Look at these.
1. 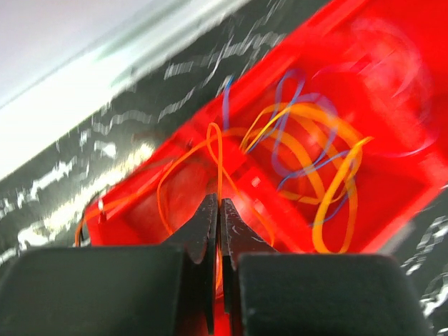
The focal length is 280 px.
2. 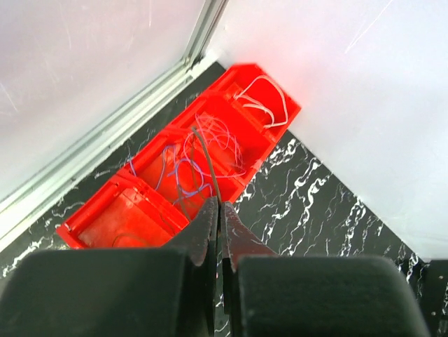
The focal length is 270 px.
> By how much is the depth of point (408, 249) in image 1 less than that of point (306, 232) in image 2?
0.291 metres
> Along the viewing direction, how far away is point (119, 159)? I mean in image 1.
0.267 metres
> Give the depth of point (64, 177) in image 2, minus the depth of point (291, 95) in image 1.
0.183 metres
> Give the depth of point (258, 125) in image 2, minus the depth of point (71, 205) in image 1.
0.272 metres
